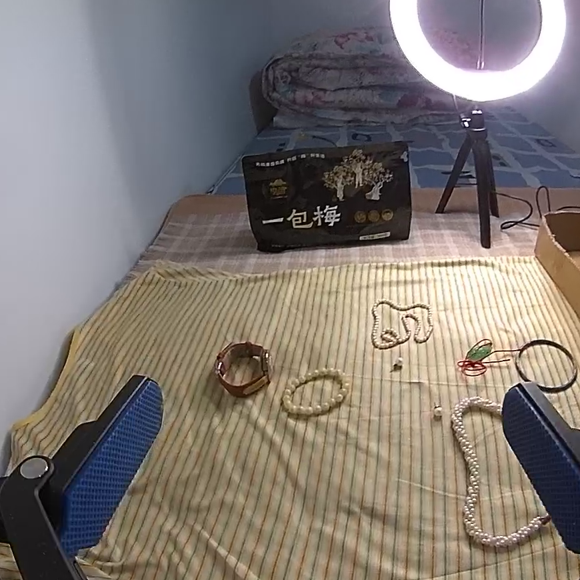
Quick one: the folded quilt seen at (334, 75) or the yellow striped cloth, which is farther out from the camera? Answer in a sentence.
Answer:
In terms of distance to the camera, between the yellow striped cloth and the folded quilt the larger belongs to the folded quilt.
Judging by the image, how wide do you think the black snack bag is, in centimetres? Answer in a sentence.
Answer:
The black snack bag has a width of 14.4 cm.
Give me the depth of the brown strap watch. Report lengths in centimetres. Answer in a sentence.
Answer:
The estimated depth of the brown strap watch from the camera is 41.0 cm.
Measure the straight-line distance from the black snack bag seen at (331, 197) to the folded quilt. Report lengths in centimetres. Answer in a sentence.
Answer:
Between the black snack bag and the folded quilt, the distance is 82.5 cm.
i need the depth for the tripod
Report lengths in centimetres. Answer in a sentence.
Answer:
From the lens, the tripod is about 57.5 cm away.
